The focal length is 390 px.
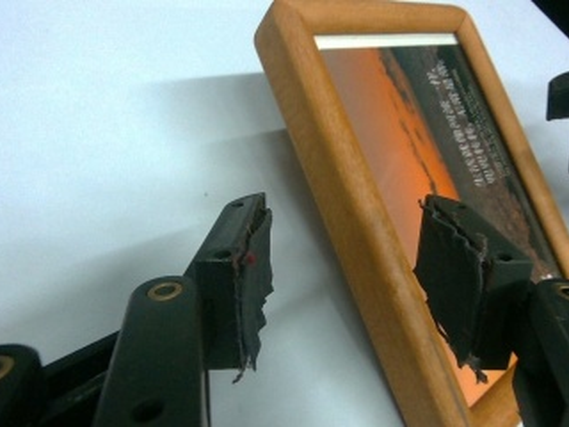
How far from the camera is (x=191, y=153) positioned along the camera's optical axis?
16.4cm

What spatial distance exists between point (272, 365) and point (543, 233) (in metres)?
0.138

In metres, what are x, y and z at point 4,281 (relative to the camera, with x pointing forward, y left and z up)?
(0.119, 0.082, -0.020)

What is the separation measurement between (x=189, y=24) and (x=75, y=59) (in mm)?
63

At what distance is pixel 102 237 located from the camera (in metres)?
0.135

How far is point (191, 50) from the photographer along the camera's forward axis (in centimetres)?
19.6

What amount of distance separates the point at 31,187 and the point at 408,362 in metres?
0.138

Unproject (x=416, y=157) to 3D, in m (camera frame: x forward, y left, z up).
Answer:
(0.149, -0.052, 0.022)

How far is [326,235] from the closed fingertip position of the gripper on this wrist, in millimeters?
54

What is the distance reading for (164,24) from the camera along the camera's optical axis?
0.199 metres

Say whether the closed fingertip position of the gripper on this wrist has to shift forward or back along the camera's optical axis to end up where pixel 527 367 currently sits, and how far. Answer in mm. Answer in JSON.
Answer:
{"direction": "back", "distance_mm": 50}

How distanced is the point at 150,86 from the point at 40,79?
0.134 ft

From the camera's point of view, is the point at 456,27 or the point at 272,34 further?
the point at 456,27

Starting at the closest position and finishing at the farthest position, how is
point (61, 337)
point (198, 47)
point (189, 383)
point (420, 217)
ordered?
point (189, 383)
point (61, 337)
point (420, 217)
point (198, 47)

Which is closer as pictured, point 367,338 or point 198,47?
point 367,338

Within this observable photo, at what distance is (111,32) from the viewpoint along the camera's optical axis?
0.183 m

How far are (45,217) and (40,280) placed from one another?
2.2cm

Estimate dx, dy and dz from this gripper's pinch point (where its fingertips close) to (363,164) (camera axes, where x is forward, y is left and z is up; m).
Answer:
(0.016, -0.010, 0.024)

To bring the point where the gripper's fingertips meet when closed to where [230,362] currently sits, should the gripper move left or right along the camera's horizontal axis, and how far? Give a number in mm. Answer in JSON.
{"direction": "left", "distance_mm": 28}

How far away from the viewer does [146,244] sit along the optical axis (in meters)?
0.139

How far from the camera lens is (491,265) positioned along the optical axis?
62 millimetres

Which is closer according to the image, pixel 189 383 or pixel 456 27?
pixel 189 383

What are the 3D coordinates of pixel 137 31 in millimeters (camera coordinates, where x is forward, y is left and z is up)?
(190, 70, 88)

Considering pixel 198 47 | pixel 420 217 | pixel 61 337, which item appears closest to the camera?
pixel 61 337

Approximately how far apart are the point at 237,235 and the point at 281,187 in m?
0.094

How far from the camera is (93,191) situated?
0.465ft

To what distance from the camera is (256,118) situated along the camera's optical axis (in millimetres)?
188
